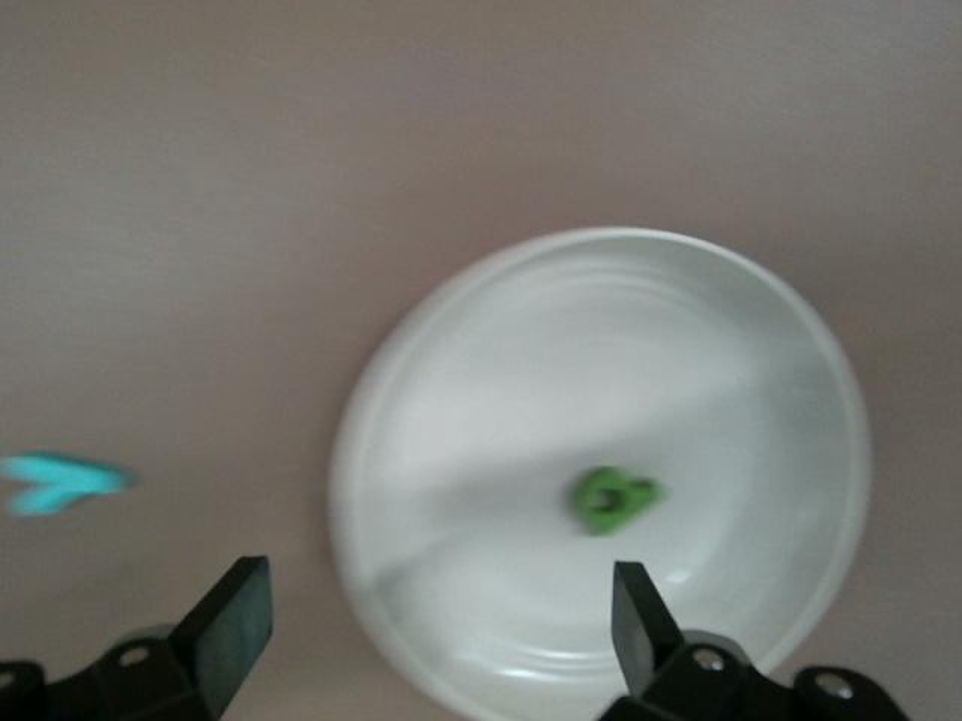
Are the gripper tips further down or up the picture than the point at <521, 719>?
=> up
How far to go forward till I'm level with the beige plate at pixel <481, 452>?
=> 0.065 metres
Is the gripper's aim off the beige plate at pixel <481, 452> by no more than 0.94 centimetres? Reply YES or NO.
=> NO
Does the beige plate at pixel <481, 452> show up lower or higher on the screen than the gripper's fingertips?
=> higher
